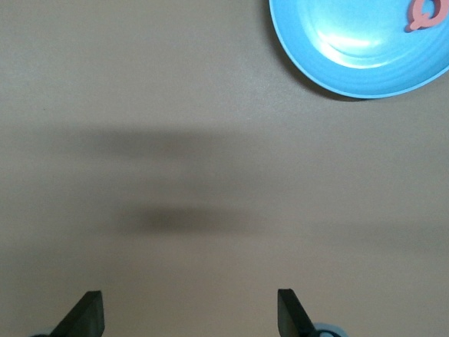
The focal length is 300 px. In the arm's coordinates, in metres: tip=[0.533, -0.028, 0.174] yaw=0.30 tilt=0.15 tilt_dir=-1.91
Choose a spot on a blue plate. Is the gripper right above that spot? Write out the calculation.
Blue plate: at (351, 45)
Spot straight below the gripper: (213, 201)
Offset right in the image: about 0.135 m
Offset up in the image: about 0.159 m
Image right, in the arm's axes = (cos(yaw), sin(yaw)) = (cos(0.30), sin(0.30)) = (0.955, 0.296)
Image up, in the arm's axes = (-sin(yaw), cos(yaw)) = (-0.296, 0.955)
Move = offset right * image right + offset up * image up = 0.135 * (0.955, 0.296) + 0.159 * (-0.296, 0.955) = (0.082, 0.192) m
New position = tip + move = (0.533, -0.028) + (0.082, 0.192) = (0.615, 0.164) m
Distance to move = sqrt(0.082^2 + 0.192^2) = 0.209 m
Lined up (within 0.02 m)? 0.209 >= 0.02, so no
